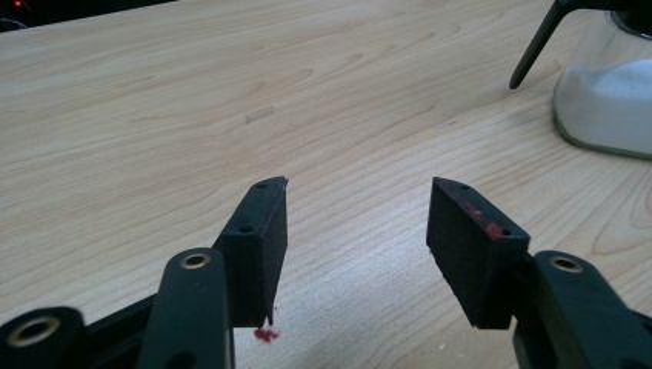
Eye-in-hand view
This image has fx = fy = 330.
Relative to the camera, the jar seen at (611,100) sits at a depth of 18 centimetres.
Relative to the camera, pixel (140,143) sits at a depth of 21 centimetres.
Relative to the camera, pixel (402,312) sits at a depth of 13 centimetres.
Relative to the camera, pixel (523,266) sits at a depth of 7 centimetres.
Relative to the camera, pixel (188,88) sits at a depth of 26 centimetres.
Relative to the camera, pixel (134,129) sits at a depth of 22 centimetres.
